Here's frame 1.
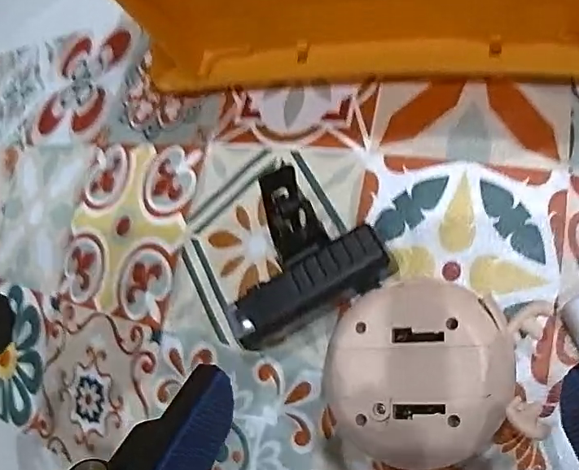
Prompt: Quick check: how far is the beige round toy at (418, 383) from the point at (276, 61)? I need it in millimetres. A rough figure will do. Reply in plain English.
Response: About 172 mm.

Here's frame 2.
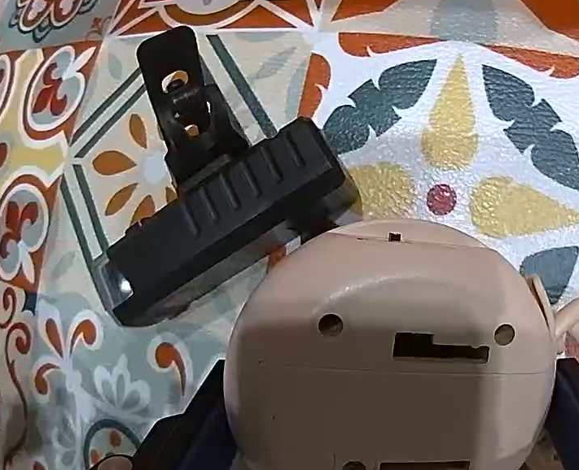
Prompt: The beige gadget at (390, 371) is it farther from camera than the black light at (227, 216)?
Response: no

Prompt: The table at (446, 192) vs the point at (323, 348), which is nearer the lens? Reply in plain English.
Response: The point at (323, 348), it seems.

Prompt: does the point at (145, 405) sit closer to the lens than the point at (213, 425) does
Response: no

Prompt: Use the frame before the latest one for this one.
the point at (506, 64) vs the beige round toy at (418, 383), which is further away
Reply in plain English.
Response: The point at (506, 64) is farther.

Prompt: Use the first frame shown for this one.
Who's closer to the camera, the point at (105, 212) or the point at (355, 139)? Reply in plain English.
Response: the point at (355, 139)

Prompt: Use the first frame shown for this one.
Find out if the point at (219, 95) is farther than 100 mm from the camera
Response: yes

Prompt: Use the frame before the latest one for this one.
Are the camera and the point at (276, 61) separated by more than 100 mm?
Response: yes

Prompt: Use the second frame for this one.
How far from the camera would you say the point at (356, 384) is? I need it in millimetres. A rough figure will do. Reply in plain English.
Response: About 92 mm.

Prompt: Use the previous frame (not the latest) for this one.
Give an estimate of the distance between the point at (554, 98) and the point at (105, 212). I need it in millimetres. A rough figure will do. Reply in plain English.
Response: It comes to 254 mm.

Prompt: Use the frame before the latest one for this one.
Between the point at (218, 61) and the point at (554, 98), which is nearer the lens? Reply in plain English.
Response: Should be the point at (554, 98).

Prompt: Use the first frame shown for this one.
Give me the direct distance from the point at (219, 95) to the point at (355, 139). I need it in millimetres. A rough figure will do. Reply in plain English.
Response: About 91 mm apart.

